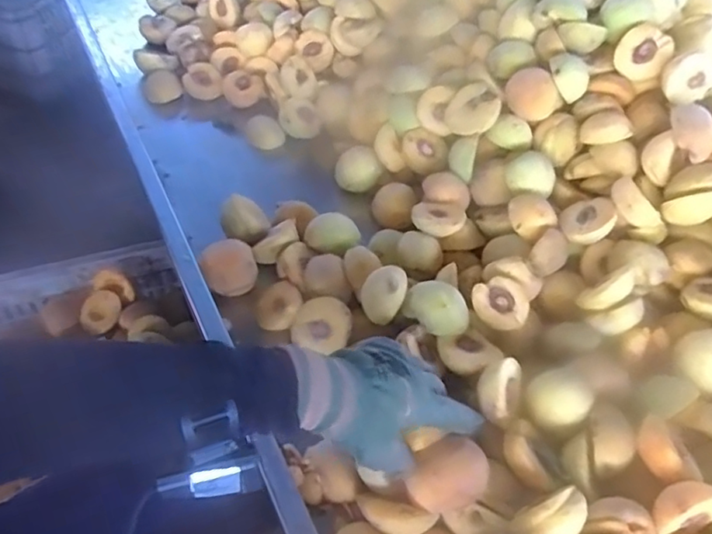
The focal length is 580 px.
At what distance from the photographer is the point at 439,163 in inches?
29.94

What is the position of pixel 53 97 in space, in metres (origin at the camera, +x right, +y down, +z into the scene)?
(-0.789, -0.442, 1.505)

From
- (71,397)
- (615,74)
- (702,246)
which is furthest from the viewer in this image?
(615,74)

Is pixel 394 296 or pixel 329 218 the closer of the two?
pixel 394 296

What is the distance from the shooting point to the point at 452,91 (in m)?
0.730

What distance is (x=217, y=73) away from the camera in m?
0.888

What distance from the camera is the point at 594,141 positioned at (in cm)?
66.6

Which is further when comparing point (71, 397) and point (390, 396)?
point (390, 396)

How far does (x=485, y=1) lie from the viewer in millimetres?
805

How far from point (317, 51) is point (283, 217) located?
1.059 ft

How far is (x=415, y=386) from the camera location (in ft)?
1.448

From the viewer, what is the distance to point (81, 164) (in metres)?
1.459

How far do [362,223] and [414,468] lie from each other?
414 mm

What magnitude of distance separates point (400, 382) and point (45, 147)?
1.393m

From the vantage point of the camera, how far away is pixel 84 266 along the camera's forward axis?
2.653ft

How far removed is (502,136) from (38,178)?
1.236m

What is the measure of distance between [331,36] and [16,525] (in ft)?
2.352

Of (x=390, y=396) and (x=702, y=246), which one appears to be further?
(x=702, y=246)

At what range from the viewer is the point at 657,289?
24.71 inches

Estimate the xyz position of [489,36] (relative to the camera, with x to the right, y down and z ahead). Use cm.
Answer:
(18.0, -31.2, 77.9)

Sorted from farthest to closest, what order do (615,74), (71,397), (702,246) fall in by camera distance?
(615,74), (702,246), (71,397)

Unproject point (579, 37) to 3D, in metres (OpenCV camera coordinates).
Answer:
(0.267, -0.274, 0.691)

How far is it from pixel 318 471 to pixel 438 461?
105mm
